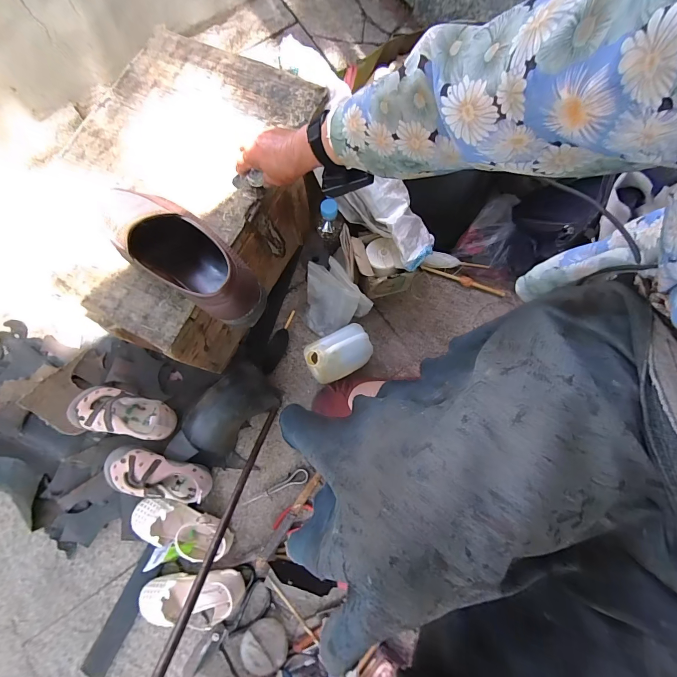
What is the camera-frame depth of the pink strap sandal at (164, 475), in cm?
61.1
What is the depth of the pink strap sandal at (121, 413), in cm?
62.5
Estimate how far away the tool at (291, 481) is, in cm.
65.7
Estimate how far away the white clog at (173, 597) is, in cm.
59.0
